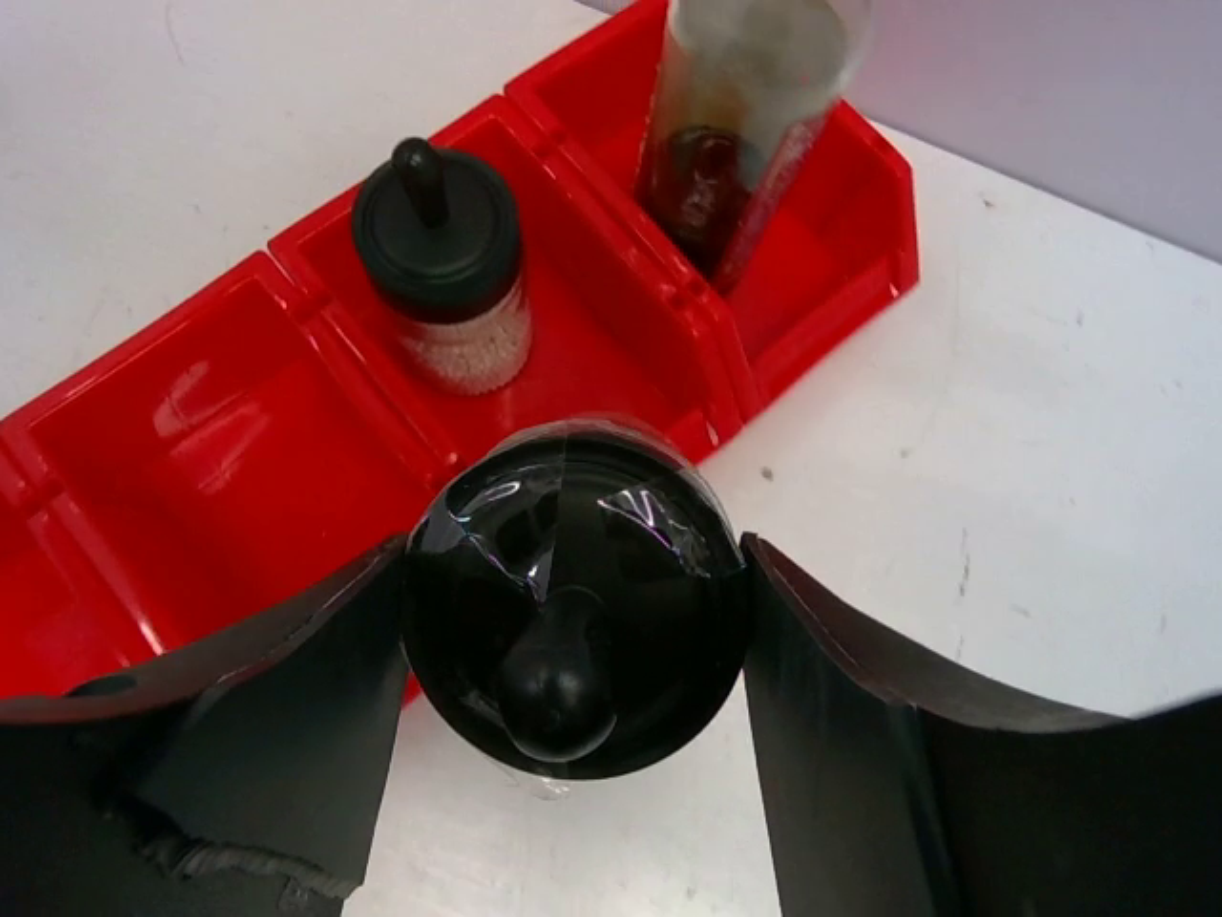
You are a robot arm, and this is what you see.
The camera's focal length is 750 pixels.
(1) Please work out how wide the round black cap located at (434, 214) is. Measure in centimeters.
Solution: 6.3 cm.
(2) The round black cap located at (434, 214) and the red tray located at (260, 434): which is further from the camera?
Solution: The red tray.
